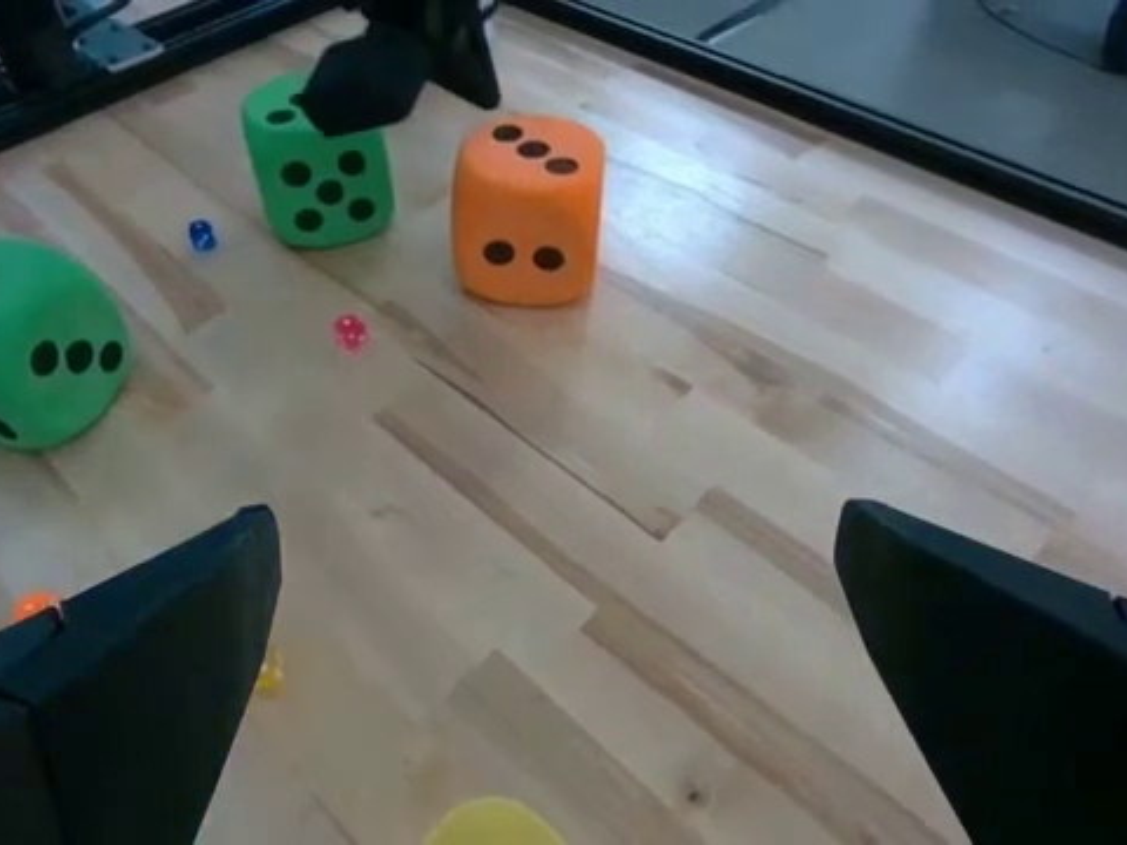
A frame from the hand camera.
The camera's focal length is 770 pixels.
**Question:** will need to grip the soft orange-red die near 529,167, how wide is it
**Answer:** I'd estimate 3.1 inches.

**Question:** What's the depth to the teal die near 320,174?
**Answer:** It's 17.7 inches away.

